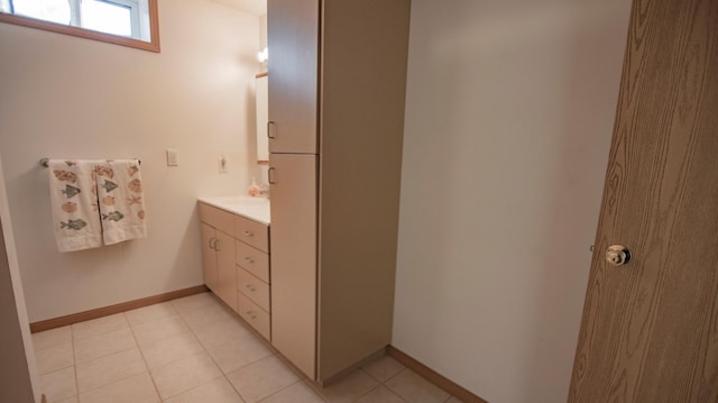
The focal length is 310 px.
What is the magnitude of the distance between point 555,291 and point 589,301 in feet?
1.12

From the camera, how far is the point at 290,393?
165cm

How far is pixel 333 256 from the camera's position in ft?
5.10

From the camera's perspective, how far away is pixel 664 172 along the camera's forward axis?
31.9 inches

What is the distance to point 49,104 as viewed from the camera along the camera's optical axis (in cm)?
196

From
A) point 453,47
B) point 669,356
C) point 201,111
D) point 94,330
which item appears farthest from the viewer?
point 201,111

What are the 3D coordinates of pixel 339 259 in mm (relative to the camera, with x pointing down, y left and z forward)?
(294, 99, 1586)

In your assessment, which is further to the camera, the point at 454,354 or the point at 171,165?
the point at 171,165

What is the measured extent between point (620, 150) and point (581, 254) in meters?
0.49

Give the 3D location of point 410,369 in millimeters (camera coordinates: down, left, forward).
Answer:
(993, -301, 1855)

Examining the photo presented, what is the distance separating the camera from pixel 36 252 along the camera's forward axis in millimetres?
2021

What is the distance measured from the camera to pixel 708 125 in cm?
75

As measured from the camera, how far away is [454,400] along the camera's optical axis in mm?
1625

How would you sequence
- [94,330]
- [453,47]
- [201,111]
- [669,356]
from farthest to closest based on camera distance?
[201,111] → [94,330] → [453,47] → [669,356]

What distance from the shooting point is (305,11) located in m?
1.40

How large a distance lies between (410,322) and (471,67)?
55.6 inches

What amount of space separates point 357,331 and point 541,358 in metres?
0.89

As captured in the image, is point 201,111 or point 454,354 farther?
point 201,111

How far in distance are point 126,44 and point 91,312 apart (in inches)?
74.9

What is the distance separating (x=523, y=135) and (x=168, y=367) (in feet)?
7.28

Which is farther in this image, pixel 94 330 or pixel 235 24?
pixel 235 24

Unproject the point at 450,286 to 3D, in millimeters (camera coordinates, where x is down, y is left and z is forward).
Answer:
(443, -475, 1634)

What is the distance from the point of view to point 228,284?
2318 mm
